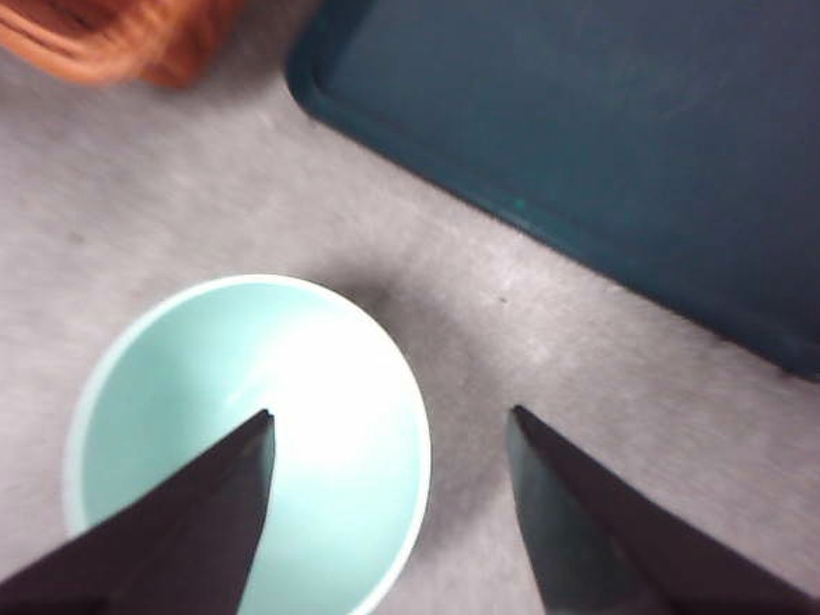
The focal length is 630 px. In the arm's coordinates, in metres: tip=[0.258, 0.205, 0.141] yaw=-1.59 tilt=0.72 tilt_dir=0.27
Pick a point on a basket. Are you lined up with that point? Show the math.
Basket: pixel (171, 11)
Spot straight below the gripper: (469, 455)
Offset right in the image ≈ -0.101 m
Offset up in the image ≈ 0.160 m
Image right, in the arm's axes = (cos(yaw), sin(yaw)) = (cos(-1.59), sin(-1.59)) = (-0.019, -1.000)
Image up, in the arm's axes = (-sin(yaw), cos(yaw)) = (1.000, -0.019)
Move = offset right × image right + offset up × image up = -0.101 × (-0.019, -1.000) + 0.160 × (1.000, -0.019) = (0.162, 0.098) m
New position = tip + move = (0.258, 0.205) + (0.162, 0.098) = (0.420, 0.303) m
Distance to move = √(0.162² + 0.098²) = 0.189 m
Lined up (within 0.02 m)? 0.189 ≥ 0.02, so no
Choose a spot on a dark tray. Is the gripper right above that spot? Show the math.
Dark tray: pixel (617, 95)
Spot straight below the gripper: (469, 455)
Offset right in the image ≈ 0.065 m
Offset up in the image ≈ 0.141 m
Image right, in the arm's axes = (cos(yaw), sin(yaw)) = (cos(-1.59), sin(-1.59)) = (-0.019, -1.000)
Image up, in the arm's axes = (-sin(yaw), cos(yaw)) = (1.000, -0.019)
Move = offset right × image right + offset up × image up = 0.065 × (-0.019, -1.000) + 0.141 × (1.000, -0.019) = (0.140, -0.068) m
New position = tip + move = (0.258, 0.205) + (0.140, -0.068) = (0.398, 0.137) m
Distance to move = √(0.140² + (-0.068)²) = 0.156 m
Lined up (within 0.02 m)? 0.156 ≥ 0.02, so no
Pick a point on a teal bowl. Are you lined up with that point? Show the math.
Teal bowl: pixel (233, 348)
Spot straight below the gripper: (469, 455)
Offset right in the image ≈ -0.088 m
Offset up in the image ≈ 0.038 m
Image right, in the arm's axes = (cos(yaw), sin(yaw)) = (cos(-1.59), sin(-1.59)) = (-0.019, -1.000)
Image up, in the arm's axes = (-sin(yaw), cos(yaw)) = (1.000, -0.019)
Move = offset right × image right + offset up × image up = -0.088 × (-0.019, -1.000) + 0.038 × (1.000, -0.019) = (0.040, 0.087) m
New position = tip + move = (0.258, 0.205) + (0.040, 0.087) = (0.298, 0.292) m
Distance to move = √(0.040² + 0.087²) = 0.096 m
Lined up (within 0.02 m)? 0.096 ≥ 0.02, so no
